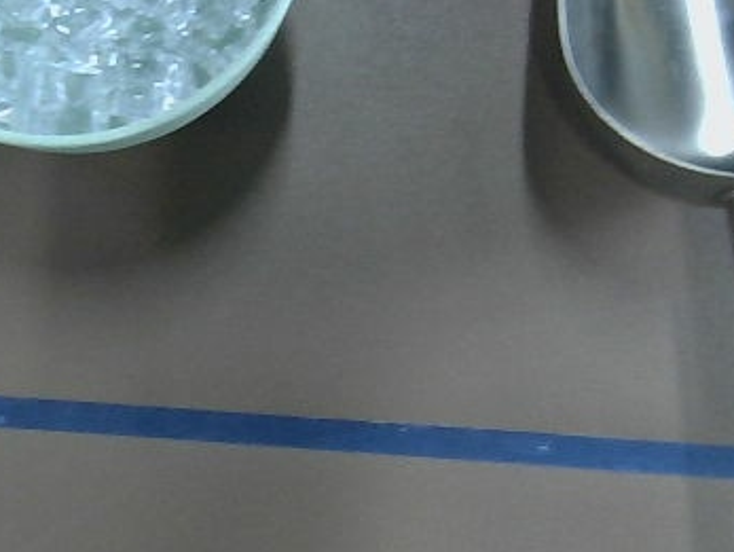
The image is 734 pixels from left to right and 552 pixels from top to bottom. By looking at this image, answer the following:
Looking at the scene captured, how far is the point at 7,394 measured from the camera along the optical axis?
304mm

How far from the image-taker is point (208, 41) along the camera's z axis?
0.936ft

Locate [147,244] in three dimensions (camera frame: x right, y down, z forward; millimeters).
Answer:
(-71, -10, 313)

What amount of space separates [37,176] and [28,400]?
7.4 cm

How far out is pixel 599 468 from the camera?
1.012 feet

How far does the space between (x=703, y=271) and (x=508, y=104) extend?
0.081 metres

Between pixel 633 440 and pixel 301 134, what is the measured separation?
14.3 cm

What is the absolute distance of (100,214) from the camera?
0.314 meters

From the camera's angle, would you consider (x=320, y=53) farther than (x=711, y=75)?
Yes

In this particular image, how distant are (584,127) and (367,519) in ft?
0.469

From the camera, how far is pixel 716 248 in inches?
12.62

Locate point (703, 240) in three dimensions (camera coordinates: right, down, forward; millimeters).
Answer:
(105, -11, 321)

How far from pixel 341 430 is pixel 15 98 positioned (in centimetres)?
14.0

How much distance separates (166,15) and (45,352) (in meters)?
0.112

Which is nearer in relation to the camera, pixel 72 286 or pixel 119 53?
pixel 119 53

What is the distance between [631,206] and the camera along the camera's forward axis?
322 millimetres

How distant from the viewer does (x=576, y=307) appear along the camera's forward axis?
31.6cm

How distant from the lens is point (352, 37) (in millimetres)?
327

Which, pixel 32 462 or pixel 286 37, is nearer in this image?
pixel 32 462

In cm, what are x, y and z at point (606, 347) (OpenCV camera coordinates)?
(7.5, 2.3, 31.4)

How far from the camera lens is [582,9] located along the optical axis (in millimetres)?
301
